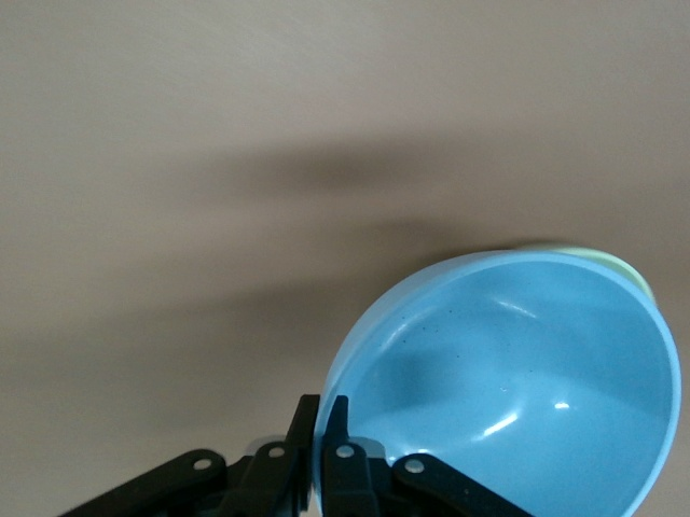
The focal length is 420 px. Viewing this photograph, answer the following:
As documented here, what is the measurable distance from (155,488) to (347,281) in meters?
0.199

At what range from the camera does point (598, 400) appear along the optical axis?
21.1 centimetres

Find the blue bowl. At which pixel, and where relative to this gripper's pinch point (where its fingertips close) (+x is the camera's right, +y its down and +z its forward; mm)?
(518, 388), offset (99, 3, 53)

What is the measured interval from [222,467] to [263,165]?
0.185m

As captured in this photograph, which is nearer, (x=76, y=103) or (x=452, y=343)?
(x=452, y=343)

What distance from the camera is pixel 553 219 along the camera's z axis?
28.5cm

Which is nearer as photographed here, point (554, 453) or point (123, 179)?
point (554, 453)

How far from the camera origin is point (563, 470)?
0.210 meters

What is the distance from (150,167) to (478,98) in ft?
0.663

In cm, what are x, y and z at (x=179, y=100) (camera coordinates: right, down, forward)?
(-9.7, -9.3, 23.8)

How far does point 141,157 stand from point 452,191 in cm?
19.3

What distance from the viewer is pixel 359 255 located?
11.13 inches

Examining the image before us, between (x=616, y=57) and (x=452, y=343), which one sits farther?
(x=616, y=57)

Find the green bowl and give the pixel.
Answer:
(630, 271)

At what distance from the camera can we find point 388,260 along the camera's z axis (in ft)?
0.937

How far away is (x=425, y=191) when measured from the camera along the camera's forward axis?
0.270 meters

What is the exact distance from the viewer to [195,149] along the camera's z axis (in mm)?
248

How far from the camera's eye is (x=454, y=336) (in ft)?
0.684

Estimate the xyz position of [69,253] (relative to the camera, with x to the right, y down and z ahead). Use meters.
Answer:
(-0.178, -0.006, 0.264)
